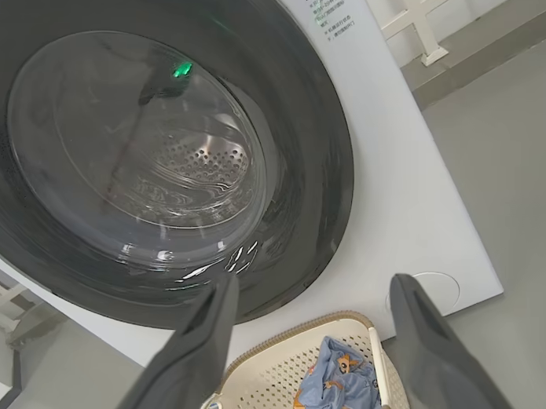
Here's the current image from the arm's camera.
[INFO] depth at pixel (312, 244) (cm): 43.5
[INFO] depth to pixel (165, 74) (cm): 41.0
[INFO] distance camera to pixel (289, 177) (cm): 40.9
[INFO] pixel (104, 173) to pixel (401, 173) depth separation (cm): 7.9
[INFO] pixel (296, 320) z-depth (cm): 56.7
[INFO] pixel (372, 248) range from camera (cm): 48.7
